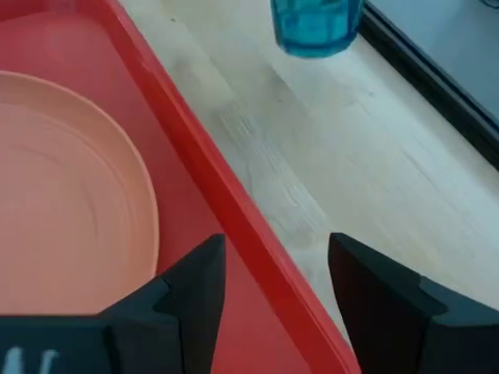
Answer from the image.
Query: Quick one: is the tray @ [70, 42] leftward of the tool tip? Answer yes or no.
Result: yes
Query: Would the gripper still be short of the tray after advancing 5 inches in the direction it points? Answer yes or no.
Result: yes
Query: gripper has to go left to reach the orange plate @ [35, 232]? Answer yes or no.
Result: yes
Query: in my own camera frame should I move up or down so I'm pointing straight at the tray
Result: up
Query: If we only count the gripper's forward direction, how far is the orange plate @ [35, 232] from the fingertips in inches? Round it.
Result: 3 inches
